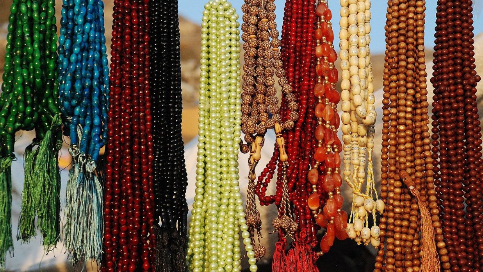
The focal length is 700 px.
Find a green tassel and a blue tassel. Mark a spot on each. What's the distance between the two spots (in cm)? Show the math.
Green tassel: pixel (42, 188), depth ≈ 49.2 cm
Blue tassel: pixel (83, 210), depth ≈ 50.2 cm
Offset across the image ≈ 3.1 cm
Depth offset = 50.2 − 49.2 = 1.0 cm
Total distance = √(offset across the image² + depth offset²) = √(3.1² + 1.0²) = 3.3 cm
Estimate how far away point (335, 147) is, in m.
0.543
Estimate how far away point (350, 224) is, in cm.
53.6
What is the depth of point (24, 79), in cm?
49.1
